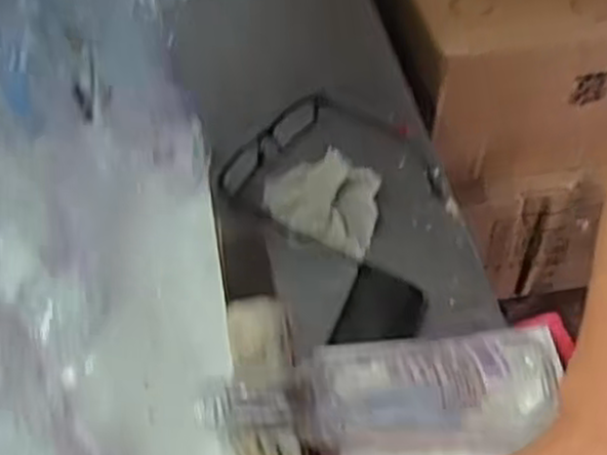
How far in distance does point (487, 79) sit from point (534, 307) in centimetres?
45.5

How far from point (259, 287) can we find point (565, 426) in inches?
11.51

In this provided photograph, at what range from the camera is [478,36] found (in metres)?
0.902

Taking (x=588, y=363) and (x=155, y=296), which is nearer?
(x=588, y=363)

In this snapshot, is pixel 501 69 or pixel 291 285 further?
pixel 501 69

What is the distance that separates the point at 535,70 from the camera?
36.90 inches

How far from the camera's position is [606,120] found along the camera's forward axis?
103.9cm

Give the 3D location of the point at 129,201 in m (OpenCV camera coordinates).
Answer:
(-0.116, -0.017, 0.522)

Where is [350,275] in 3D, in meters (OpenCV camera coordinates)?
(0.036, 0.037, 0.637)

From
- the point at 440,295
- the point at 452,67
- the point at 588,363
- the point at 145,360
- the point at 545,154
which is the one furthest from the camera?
the point at 545,154

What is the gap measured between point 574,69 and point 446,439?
0.620 metres

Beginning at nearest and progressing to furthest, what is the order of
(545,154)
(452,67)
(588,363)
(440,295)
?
(588,363) < (440,295) < (452,67) < (545,154)

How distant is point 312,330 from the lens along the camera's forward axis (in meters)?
0.654

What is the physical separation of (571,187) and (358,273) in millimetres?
545

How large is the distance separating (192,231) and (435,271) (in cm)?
20.3

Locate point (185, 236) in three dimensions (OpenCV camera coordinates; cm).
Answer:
(-8.1, 0.6, 53.6)

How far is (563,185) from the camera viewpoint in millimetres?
1079

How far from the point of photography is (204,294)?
20.75 inches

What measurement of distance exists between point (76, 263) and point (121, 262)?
0.050 m

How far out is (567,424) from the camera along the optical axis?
401 mm

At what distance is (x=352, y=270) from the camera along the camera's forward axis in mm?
635

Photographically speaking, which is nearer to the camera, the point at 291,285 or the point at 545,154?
the point at 291,285

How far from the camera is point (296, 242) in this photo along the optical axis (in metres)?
0.639
